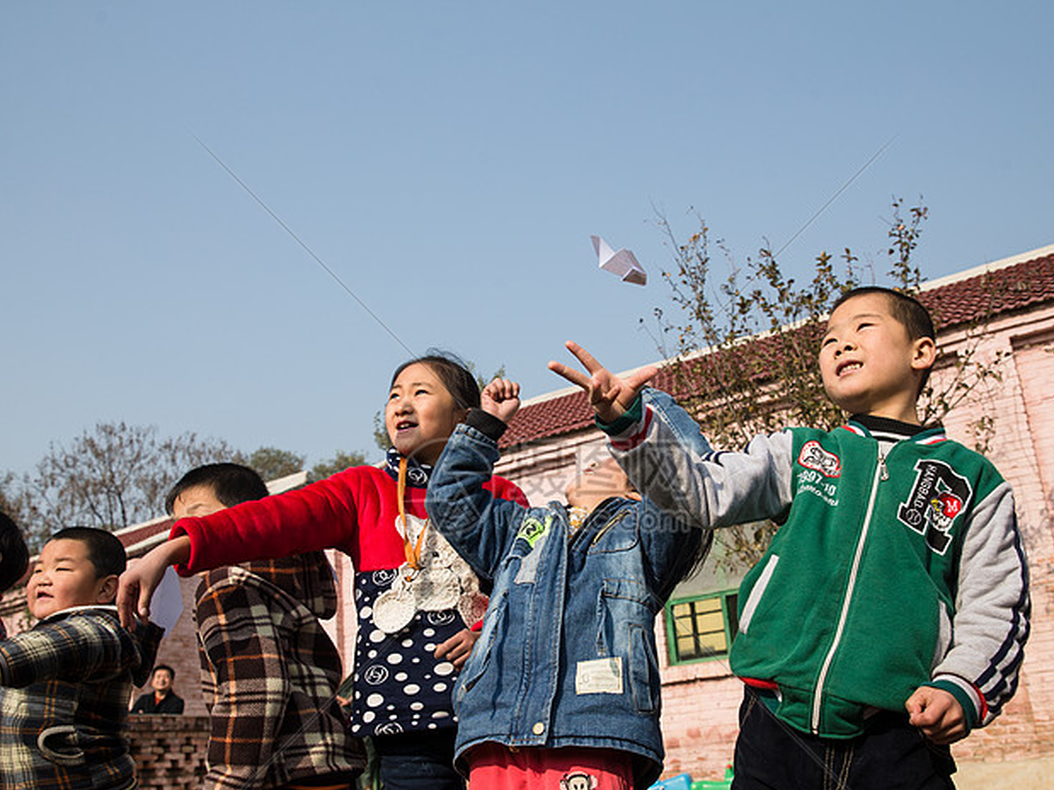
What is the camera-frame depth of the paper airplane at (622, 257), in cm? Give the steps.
Edge pixels: (590, 237), (646, 283)
True size across the line of sight ≈ 18.3 cm
Size in pixels = √((646 - 590)² + (283 - 237)²) = 72 px
Focal length ≈ 1050 px
Depth = focal length · true size / size in pixels = 1050 · 18.3 / 72 = 266.9 cm
